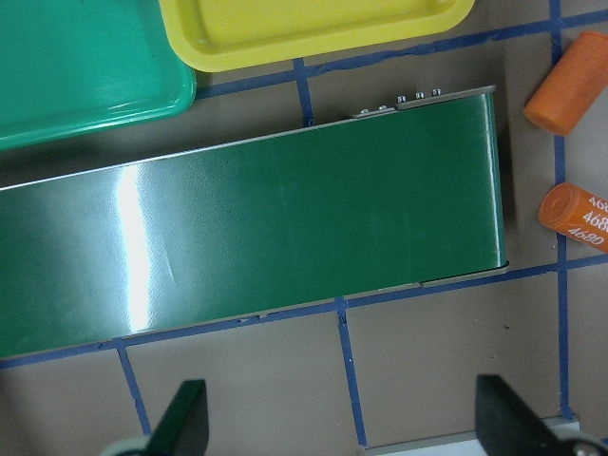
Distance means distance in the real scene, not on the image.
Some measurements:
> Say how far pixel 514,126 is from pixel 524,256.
They're about 5.3 inches apart.
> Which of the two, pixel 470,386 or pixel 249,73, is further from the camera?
Pixel 470,386 is the more distant one.
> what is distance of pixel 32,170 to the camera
Close to 16.9 inches.
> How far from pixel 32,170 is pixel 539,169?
Around 19.7 inches, point to point.
